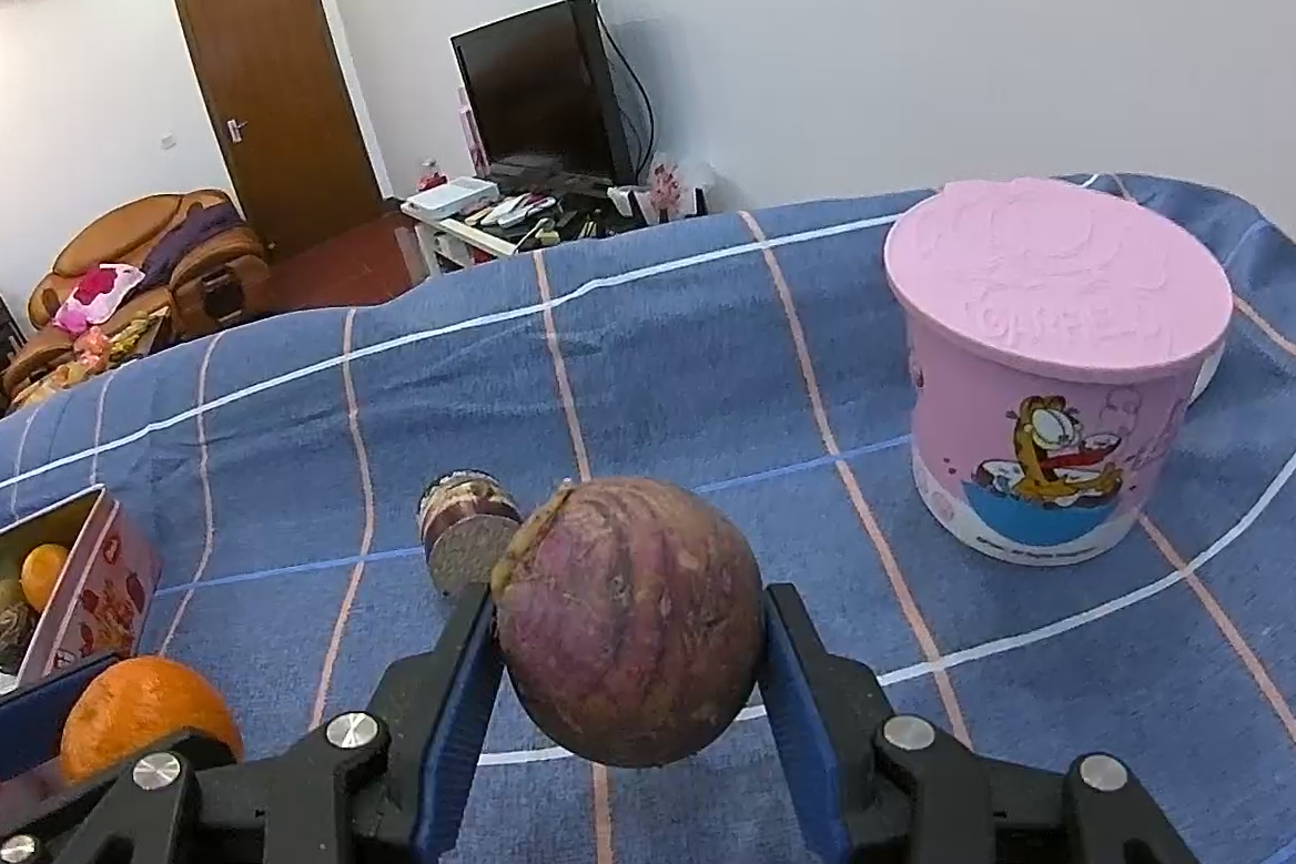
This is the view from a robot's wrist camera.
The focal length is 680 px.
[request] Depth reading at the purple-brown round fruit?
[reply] about 3.7 inches
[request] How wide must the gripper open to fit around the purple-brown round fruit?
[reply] about 1.6 inches
